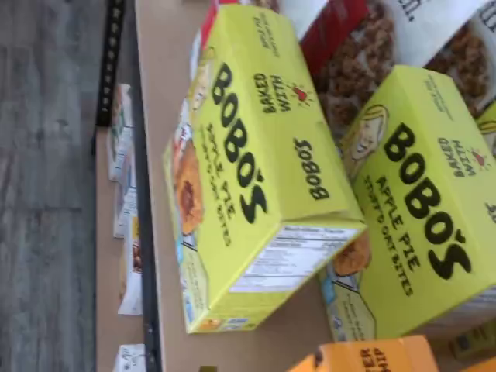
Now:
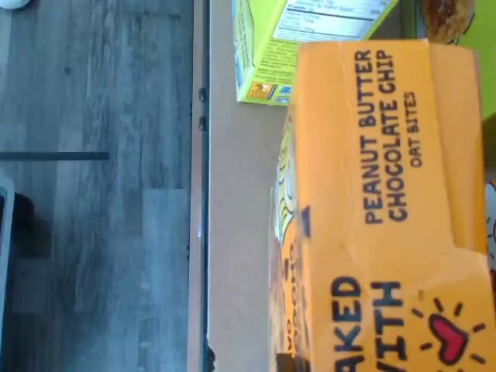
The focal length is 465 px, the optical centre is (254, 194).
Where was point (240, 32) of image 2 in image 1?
[190, 277]
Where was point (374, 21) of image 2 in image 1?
[306, 276]
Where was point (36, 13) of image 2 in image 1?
out of view
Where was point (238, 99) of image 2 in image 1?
[188, 331]
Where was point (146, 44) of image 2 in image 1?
[46, 238]
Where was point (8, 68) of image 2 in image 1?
out of view
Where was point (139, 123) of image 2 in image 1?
[36, 321]
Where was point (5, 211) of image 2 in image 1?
out of view
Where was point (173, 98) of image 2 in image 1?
[75, 289]
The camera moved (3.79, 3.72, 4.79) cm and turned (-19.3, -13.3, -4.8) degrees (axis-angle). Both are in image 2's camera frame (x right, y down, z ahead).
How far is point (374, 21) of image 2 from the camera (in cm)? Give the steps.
Same point in image 1: (306, 276)
Lens distortion: small
Corrected for the turn = (306, 276) rotated by (19.3, 13.3, 4.8) degrees = (420, 127)
Parallax in y = 127 - 21 = 106 px
Pixels from centre = 127 - 194 = -67 px
Depth = (focal length * move down - pixels from centre * move ahead) / parallax = (465 * 3.72 - (-67) * 4.79) / 106 = (1729.8 - (-320.93)) / 106 = 2050.73 / 106 = 19.3 cm
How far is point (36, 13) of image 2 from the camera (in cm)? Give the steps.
Same point in image 1: out of view, so can't triangulate
Depth by eye ~ 105.8 cm
